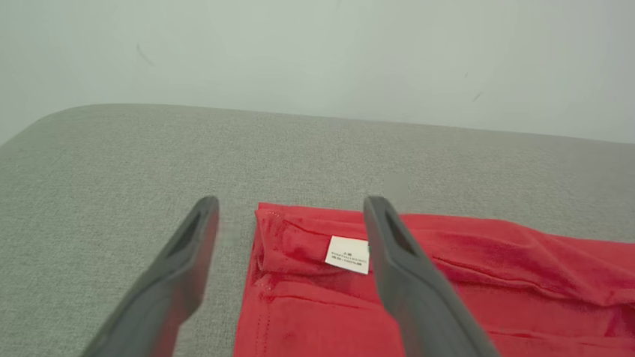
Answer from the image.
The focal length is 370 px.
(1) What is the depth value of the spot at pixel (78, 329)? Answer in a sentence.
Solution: Its depth is about 0.200 m.
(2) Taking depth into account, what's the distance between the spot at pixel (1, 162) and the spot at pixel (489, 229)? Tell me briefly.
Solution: roughly 0.440 m
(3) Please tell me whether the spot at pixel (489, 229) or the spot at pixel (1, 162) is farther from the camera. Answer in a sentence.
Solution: That would be the spot at pixel (1, 162).
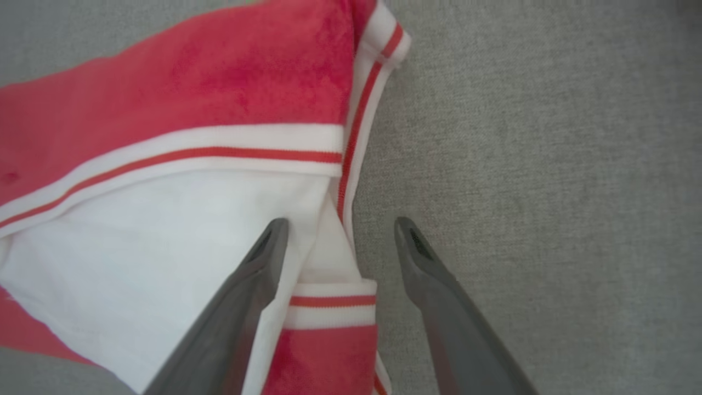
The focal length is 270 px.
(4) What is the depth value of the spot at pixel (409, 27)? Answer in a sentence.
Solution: Its depth is about 0.108 m.
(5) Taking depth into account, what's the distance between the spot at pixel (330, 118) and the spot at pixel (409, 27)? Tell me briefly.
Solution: roughly 0.057 m
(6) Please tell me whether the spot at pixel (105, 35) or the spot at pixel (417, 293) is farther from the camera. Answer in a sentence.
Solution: That would be the spot at pixel (105, 35).
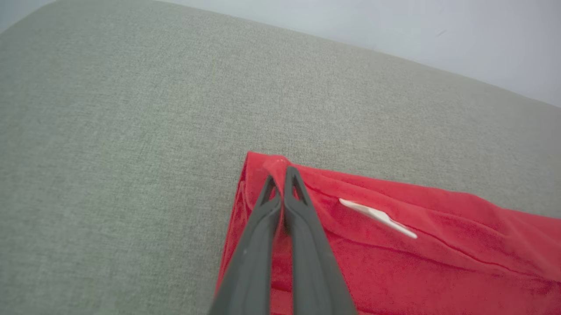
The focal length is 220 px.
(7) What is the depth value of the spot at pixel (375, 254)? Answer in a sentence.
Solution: Its depth is about 0.136 m.
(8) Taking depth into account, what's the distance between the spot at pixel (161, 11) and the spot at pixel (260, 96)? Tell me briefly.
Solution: roughly 0.184 m
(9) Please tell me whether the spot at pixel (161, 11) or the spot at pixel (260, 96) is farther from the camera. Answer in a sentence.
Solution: That would be the spot at pixel (161, 11).
